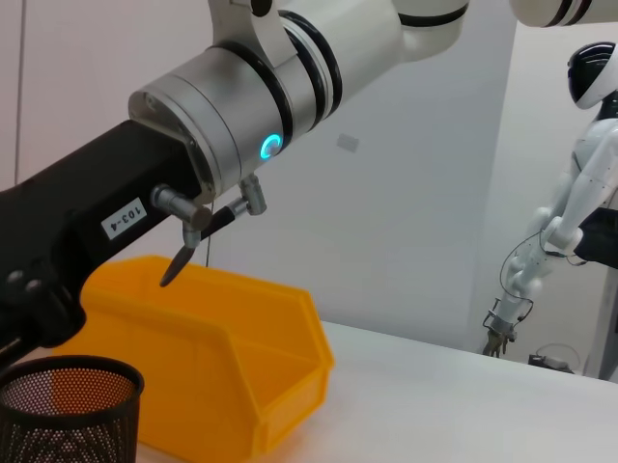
1. Taking depth into account, what's the distance between the trash can at pixel 233,367 and point 533,430? Give it in centimeters. No need to be exact.
roughly 34 centimeters
2. Quick one: point 533,430 or the trash can at pixel 233,367, which is farther out from the camera?
point 533,430
3. Depth-wise, point 536,234 or point 95,394: which comes first?
point 95,394
4. Which object lies further away from the lens, point 325,418 or point 325,204?
point 325,204
5. what is distance of point 502,51 to the camera
Give it in centimeters. No need to be exact.
roughly 80 centimeters
6. Let me know the depth of point 409,119. Give it in centimeters. No need to be exact.
roughly 83 centimeters
7. How far is point 536,234 located from point 95,394? Give it in centimeters. No need to be exact.
roughly 186 centimeters
